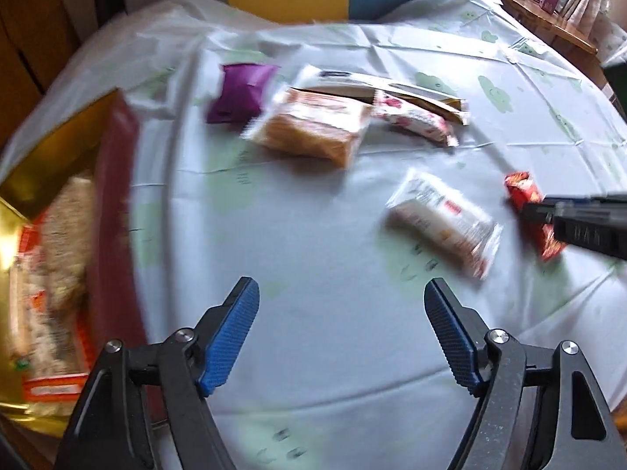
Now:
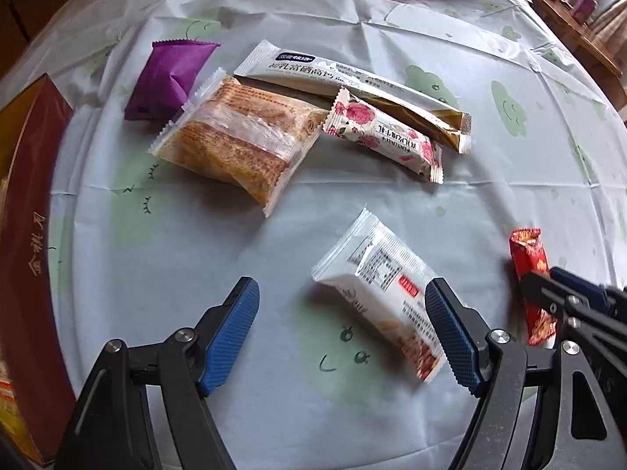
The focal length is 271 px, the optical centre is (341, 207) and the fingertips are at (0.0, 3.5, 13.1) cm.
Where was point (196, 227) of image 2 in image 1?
[291, 187]
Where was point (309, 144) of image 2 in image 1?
[366, 125]
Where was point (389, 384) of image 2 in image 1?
[456, 285]
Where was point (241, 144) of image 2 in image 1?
[322, 125]
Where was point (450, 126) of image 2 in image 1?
[455, 109]
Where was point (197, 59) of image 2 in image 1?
[265, 75]
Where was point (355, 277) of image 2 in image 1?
[417, 201]
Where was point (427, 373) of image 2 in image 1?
[481, 272]
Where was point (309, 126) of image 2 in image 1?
[364, 113]
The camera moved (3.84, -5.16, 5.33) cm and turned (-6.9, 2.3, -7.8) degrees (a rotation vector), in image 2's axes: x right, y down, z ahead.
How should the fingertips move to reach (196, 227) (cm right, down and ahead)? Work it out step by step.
Match in image 1: (291, 187)
Lens distortion: too large to triangulate
Estimated depth ≈ 12.9 cm
Right of the camera ≈ -7.7 cm
Down from the camera ≈ 1.1 cm
Offset = (right, down, depth) − fingertips = (-7.7, 1.1, 12.9) − (0.0, 3.5, 13.1) = (-7.7, -2.4, -0.2) cm
Between the fingers? no
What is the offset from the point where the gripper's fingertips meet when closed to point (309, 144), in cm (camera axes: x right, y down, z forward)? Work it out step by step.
Match in image 1: (366, 125)
Lens distortion: small
With the camera's turn undone = (366, 125) rotated by (6.9, -2.3, 7.8) degrees = (370, 92)
Shift in x = 370 − 309 = 61 px
Pixels from centre = 370 − 341 = 29 px
Depth = (focal length × move right − pixels from centre × move ahead) ÷ shift = (271 × 3.84 − 29 × 5.33) ÷ 61 = (1040.64 − 154.57) ÷ 61 = 886.07 ÷ 61 = 14.5 cm
Right of the camera ≈ -1.8 cm
Down from the camera ≈ -3.5 cm
Offset = (right, down, depth) − fingertips = (-1.8, -3.5, 14.5) − (0.0, 3.5, 13.1) = (-1.8, -7.0, 1.4) cm
Between the fingers? no
